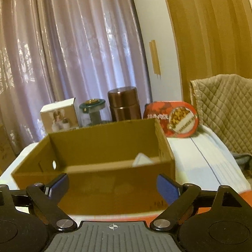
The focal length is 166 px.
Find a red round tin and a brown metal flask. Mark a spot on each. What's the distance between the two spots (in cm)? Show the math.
Red round tin: pixel (174, 118), depth ~ 55.4 cm
Brown metal flask: pixel (124, 105), depth ~ 56.6 cm
Offset across the image ~ 18.1 cm
Depth offset = 56.6 - 55.4 = 1.2 cm
Total distance = sqrt(offset across the image**2 + depth offset**2) = sqrt(18.1**2 + 1.2**2) = 18.1 cm
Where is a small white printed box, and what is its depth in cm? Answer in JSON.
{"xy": [60, 116], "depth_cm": 57.4}
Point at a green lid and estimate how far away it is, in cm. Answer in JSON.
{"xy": [86, 104], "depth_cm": 59.7}
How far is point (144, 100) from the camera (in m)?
1.48
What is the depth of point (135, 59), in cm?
132.2
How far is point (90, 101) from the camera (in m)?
0.62
